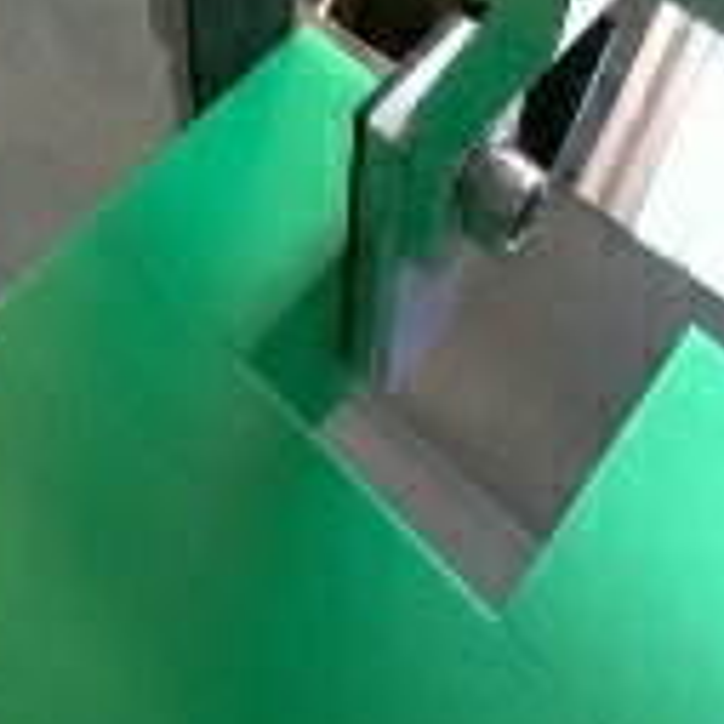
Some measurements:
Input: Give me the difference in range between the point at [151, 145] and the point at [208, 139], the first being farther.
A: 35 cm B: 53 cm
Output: A
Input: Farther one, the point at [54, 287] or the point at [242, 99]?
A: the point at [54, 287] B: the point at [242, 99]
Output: B
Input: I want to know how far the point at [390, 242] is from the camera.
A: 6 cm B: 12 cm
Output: B
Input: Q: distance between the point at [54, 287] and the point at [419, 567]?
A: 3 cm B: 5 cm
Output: B
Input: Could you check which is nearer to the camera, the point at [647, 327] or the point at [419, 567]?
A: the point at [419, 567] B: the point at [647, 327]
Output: A
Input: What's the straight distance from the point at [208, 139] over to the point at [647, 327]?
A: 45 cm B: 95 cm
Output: A
